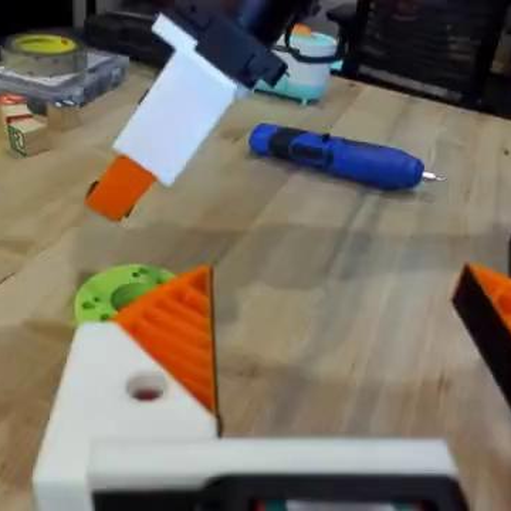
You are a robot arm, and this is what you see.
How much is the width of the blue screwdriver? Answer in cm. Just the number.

4.3

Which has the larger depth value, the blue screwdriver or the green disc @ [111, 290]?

blue screwdriver

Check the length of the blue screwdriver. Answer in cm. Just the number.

23.9

